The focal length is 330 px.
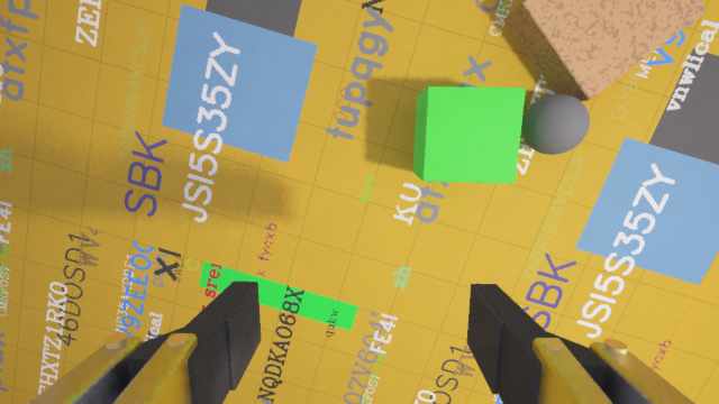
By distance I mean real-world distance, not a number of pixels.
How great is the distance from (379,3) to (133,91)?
0.20m

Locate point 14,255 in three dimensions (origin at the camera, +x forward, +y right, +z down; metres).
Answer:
(0.285, -0.298, 0.046)

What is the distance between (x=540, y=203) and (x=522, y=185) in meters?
0.02

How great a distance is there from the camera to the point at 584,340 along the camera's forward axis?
274 millimetres

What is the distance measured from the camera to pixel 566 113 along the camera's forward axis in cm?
20.4

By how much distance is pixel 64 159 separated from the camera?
0.27 m

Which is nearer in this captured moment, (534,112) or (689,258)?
(534,112)

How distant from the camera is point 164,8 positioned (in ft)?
0.79

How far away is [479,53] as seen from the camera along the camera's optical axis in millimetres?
236

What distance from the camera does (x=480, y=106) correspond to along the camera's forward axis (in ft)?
0.62

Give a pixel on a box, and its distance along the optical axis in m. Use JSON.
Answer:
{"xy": [595, 37], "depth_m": 0.202}

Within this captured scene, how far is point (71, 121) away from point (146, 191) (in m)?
0.08

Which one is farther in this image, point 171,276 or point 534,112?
point 171,276

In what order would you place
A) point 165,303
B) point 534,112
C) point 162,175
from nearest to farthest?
point 534,112 → point 162,175 → point 165,303

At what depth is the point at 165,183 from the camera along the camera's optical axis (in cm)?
26.6

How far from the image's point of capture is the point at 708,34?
0.742 feet

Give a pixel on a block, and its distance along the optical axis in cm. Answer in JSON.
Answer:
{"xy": [467, 134], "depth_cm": 19.4}

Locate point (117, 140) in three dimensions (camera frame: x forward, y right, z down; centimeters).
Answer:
(26.1, -19.1, -4.8)

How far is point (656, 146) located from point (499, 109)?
14.7 cm

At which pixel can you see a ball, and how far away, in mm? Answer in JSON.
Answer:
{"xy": [555, 124], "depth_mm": 206}
